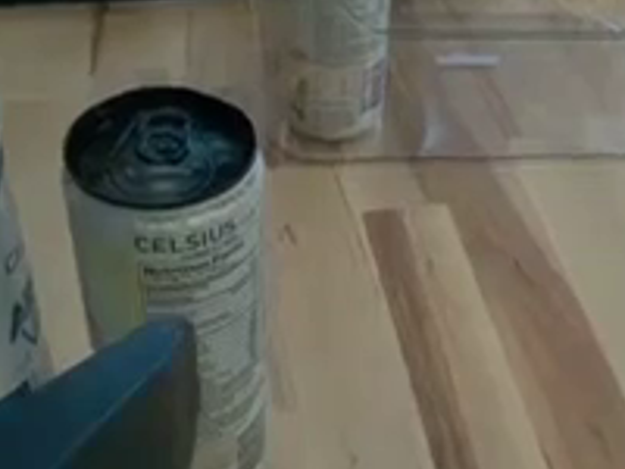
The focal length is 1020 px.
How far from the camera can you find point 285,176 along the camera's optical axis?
52.8 centimetres

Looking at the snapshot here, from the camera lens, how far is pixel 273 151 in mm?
544

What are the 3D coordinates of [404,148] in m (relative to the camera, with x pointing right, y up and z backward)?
(0.050, 0.046, -0.540)

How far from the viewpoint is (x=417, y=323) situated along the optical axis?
0.452 m

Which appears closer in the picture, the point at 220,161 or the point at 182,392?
the point at 182,392

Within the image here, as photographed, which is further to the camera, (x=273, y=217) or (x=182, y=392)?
(x=273, y=217)

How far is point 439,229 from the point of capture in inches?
19.62

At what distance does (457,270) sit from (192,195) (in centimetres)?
22.6

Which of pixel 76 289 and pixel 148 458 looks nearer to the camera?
pixel 148 458

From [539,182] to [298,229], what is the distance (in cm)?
13.1

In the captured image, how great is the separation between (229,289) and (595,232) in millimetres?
257

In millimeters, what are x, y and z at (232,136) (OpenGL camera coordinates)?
(-22, 29, -294)

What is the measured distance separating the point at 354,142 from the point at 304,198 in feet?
0.147

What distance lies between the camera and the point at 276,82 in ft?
1.712

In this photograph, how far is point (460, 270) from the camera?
0.478 meters

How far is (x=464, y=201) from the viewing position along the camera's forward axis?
0.515 meters

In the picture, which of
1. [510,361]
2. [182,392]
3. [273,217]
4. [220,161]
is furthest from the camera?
[273,217]

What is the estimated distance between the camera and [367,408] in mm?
418

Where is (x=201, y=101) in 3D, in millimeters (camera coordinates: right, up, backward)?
(-32, 40, -306)

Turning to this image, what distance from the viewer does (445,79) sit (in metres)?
0.508

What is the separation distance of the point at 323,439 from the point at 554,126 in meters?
0.222

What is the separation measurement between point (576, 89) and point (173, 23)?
263 mm

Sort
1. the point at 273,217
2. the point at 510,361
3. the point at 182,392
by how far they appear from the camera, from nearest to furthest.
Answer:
1. the point at 182,392
2. the point at 510,361
3. the point at 273,217
